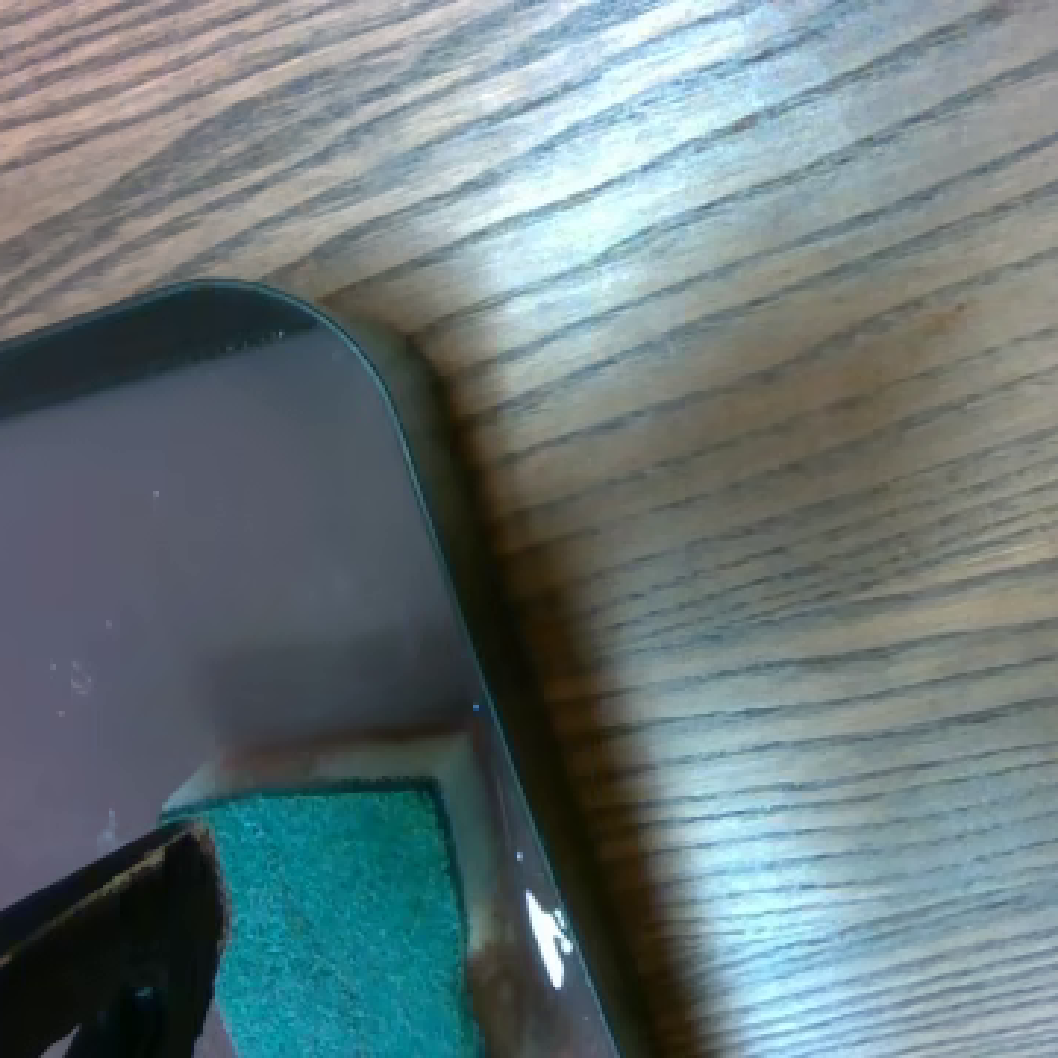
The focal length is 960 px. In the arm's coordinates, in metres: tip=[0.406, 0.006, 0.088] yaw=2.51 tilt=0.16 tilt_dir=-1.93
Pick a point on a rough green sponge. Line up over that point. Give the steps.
Rough green sponge: at (342, 983)
Where the gripper would land: (698, 573)
Gap right in the picture ≈ -0.066 m
Gap up in the picture ≈ -0.073 m
Picture right, in the arm's axes = (cos(yaw), sin(yaw)) = (cos(2.51), sin(2.51)) = (-0.807, 0.590)
Picture up, in the arm's axes = (-sin(yaw), cos(yaw)) = (-0.590, -0.807)
Move = gap right * picture right + gap up * picture up = -0.066 * (-0.807, 0.590) + (-0.073) * (-0.590, -0.807) = (0.096, 0.020) m
Goal = tip + move = (0.406, 0.006) + (0.096, 0.020) = (0.502, 0.026) m
Length of the move = sqrt(0.096^2 + 0.020^2) = 0.098 m
Lined up already (within 0.02 m)? 0.098 >= 0.02, so no
